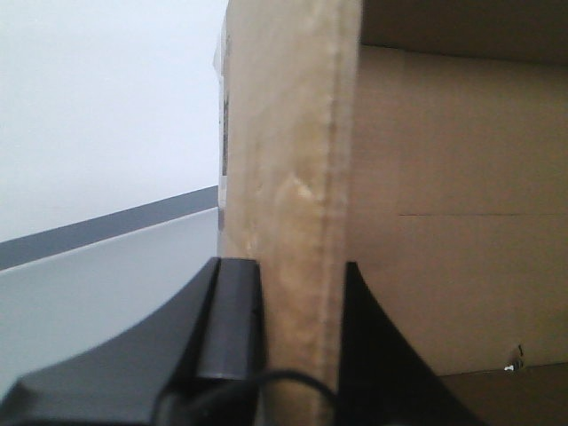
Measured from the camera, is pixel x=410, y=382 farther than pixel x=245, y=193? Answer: No.
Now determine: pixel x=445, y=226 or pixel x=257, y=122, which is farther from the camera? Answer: Pixel x=445, y=226.
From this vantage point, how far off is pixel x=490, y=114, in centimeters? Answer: 36.7 cm.
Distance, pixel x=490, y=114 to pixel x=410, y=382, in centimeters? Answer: 35.0 cm.
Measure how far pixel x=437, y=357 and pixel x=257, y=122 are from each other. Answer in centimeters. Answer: 31.4 cm.
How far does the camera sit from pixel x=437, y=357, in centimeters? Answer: 35.7 cm.
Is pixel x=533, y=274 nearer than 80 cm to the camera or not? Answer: Yes.
